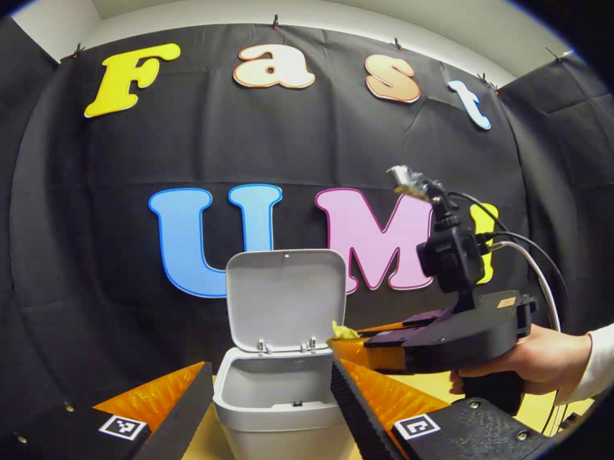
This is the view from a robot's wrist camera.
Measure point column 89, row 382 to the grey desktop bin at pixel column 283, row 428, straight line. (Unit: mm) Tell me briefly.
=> Approximately 802 millimetres.
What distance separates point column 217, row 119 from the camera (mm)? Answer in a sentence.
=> It's 618 millimetres away.
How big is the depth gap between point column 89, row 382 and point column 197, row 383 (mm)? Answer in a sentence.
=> My estimate is 377 millimetres.
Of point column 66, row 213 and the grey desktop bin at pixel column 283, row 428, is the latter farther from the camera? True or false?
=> False
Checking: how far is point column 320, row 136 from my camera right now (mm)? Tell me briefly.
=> Depth: 669 millimetres.
